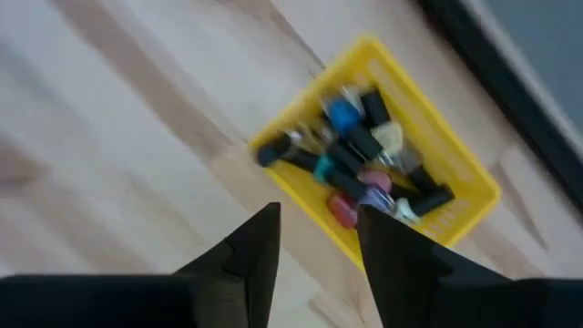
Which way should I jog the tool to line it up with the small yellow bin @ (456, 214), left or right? right
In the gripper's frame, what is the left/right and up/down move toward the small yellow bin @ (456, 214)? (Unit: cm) right by 10.8 cm and down by 5.2 cm
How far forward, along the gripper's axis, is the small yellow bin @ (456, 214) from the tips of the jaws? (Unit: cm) 9.3 cm
